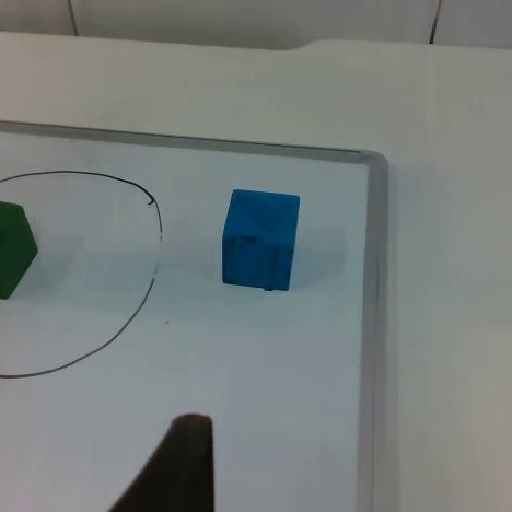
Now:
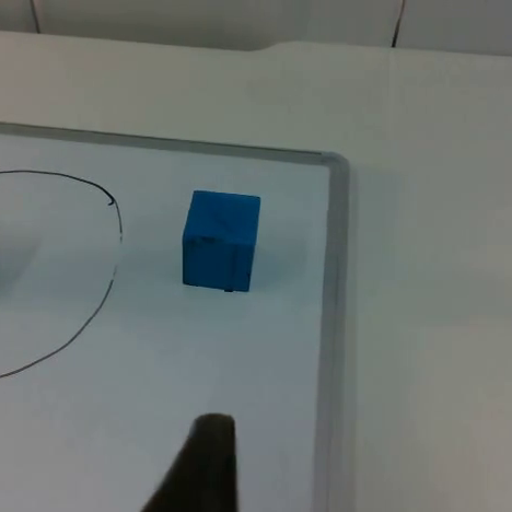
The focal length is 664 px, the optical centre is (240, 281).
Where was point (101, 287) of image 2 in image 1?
[142, 285]
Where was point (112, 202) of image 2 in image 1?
[151, 202]
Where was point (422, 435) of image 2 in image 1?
[466, 436]
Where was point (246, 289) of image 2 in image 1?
[286, 288]
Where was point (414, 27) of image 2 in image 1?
[453, 24]
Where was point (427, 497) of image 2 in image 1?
[471, 498]
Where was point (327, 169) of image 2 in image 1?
[366, 167]
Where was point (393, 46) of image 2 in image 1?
[431, 43]
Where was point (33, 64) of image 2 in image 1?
[73, 65]
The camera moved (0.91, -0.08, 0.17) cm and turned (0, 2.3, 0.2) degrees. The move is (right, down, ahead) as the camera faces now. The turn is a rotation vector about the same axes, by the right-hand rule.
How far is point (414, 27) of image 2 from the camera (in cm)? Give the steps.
Same point in image 1: (453, 24)
Lens distortion: small
Without the rotation = (453, 24) rotated by (0, -2.3, -0.2) degrees = (423, 26)
Disparity in x = 423 - 414 = 9 px, too small to triangulate
Depth ≈ 71.3 cm
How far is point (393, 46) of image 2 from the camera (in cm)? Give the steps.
Same point in image 1: (431, 43)
Lens distortion: small
Without the rotation = (431, 43) rotated by (0, -2.3, -0.2) degrees = (402, 45)
Disparity in x = 402 - 393 = 9 px, too small to triangulate
Depth ≈ 73.0 cm
